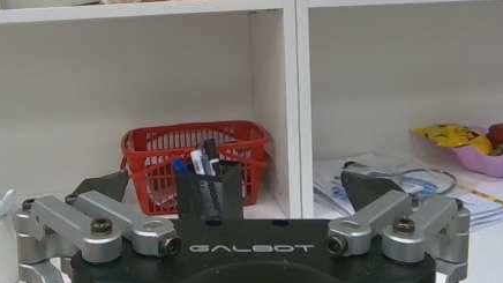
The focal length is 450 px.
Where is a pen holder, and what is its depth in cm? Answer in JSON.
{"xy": [208, 196], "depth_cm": 60.9}
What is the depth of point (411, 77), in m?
0.95
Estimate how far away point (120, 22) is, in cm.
74.4
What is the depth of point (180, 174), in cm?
62.4
